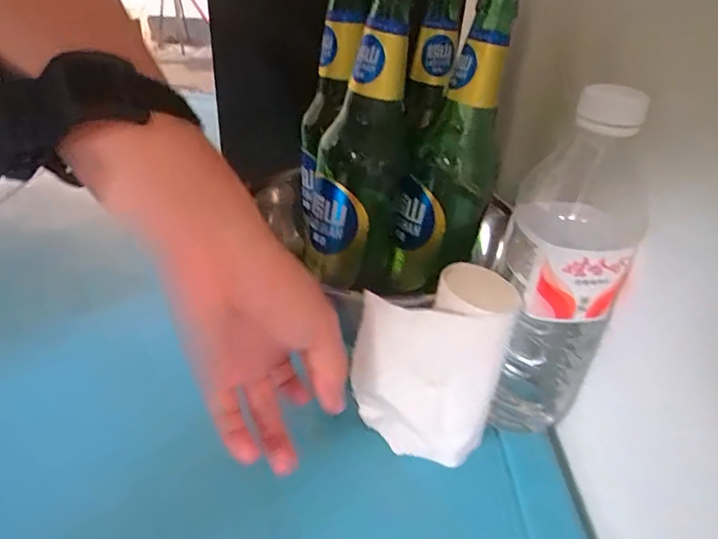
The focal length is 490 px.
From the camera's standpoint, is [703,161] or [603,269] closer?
[703,161]

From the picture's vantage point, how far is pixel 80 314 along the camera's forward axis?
0.52 m

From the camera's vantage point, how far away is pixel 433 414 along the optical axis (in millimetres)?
299

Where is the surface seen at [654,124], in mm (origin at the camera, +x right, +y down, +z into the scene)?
(136, -67, 218)

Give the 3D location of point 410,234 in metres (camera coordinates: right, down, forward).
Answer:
(0.040, -0.027, 0.374)

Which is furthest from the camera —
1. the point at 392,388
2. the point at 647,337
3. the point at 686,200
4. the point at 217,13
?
the point at 217,13

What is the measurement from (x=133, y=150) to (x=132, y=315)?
1.121ft

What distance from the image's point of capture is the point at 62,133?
22.5 cm

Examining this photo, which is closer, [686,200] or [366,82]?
[686,200]

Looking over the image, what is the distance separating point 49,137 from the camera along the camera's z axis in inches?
8.78

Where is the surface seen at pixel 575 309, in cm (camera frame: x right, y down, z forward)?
(12.2, 2.3, 26.9)

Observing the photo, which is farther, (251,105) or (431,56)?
(251,105)

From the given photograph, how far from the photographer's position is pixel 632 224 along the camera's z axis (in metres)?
0.27

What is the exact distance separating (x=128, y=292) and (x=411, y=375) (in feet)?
1.23

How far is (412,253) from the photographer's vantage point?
391mm

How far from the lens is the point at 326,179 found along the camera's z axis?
35.7 cm

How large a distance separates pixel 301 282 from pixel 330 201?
4.72 inches

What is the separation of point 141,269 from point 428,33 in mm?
386

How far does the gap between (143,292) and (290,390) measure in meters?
0.29

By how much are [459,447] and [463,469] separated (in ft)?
0.07

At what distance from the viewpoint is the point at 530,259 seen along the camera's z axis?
26.8 cm

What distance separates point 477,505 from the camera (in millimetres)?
300

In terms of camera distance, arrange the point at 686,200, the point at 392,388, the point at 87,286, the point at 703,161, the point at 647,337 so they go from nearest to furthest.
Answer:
the point at 703,161 < the point at 686,200 < the point at 392,388 < the point at 647,337 < the point at 87,286
